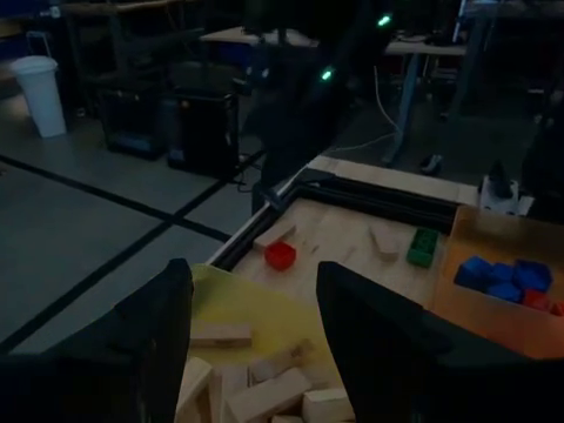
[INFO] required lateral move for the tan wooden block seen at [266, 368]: Right.
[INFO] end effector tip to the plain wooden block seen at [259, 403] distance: 25.6 cm.
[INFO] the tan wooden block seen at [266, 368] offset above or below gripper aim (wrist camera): Down 20.2 cm.
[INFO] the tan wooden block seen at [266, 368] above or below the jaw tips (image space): Below.
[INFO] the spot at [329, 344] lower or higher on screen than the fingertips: Lower.
